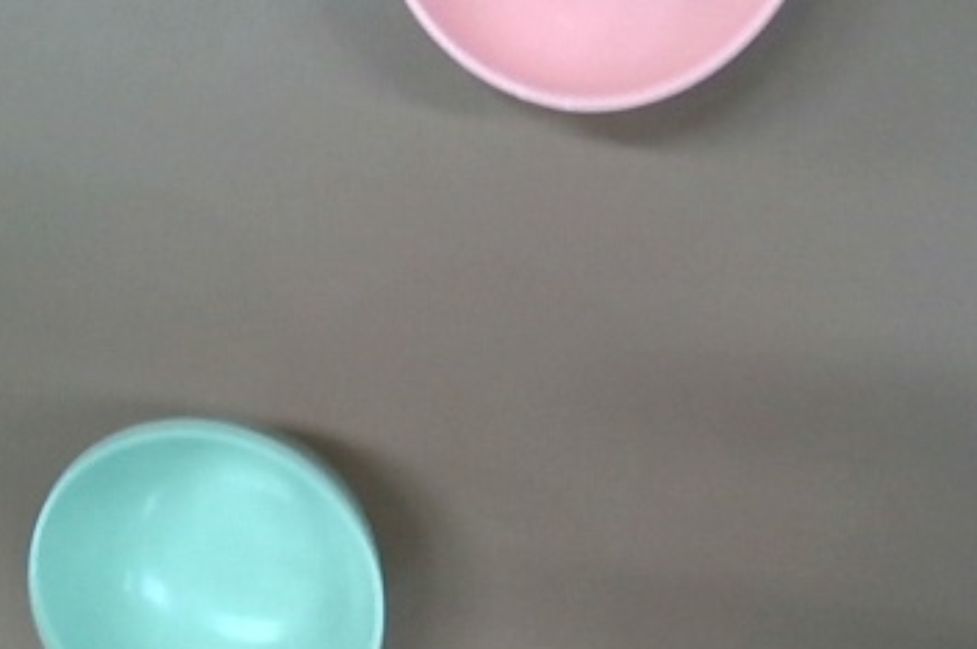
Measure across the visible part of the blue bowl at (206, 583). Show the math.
True span ≈ 13.3 cm
Edge pixels: (31, 592), (381, 592)
Span in the image = 381 - 31 = 350 px
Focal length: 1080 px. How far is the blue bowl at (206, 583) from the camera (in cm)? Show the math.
Depth = focal length * true span / span in the image = 1080 * 13.3 / 350 = 41.0 cm
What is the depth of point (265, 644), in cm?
45.0
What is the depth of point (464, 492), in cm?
43.4
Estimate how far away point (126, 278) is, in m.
0.420
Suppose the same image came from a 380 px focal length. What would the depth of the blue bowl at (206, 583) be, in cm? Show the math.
Depth = focal length * true span / span in the image = 380 * 13.3 / 350 = 14.4 cm
